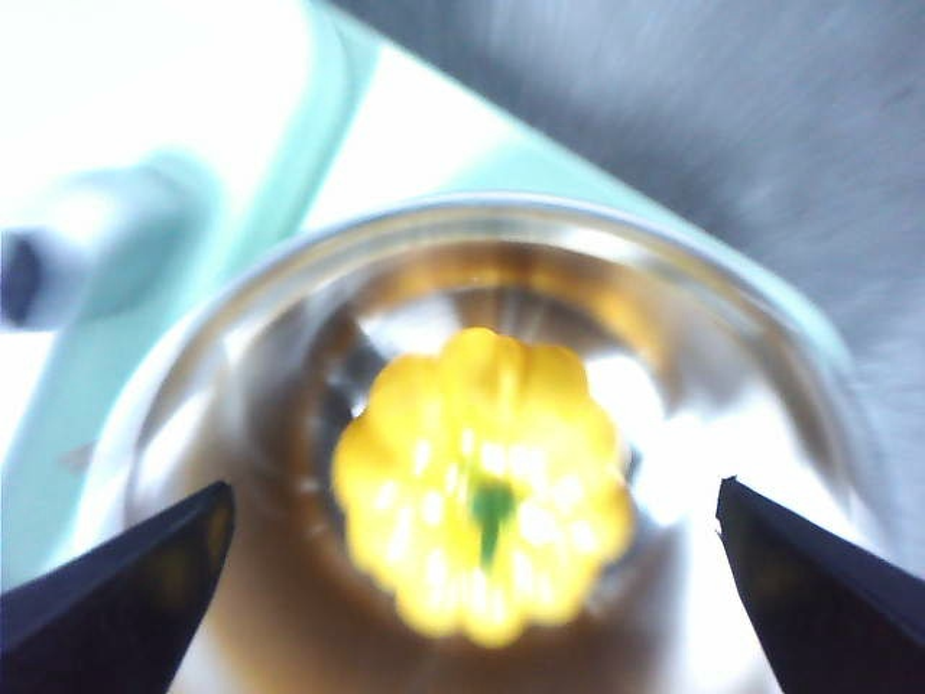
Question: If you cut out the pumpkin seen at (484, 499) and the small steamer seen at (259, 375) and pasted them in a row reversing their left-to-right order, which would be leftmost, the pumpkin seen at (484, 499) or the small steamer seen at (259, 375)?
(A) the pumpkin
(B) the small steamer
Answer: A

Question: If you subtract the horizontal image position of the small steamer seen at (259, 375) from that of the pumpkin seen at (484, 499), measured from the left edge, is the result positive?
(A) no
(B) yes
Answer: B

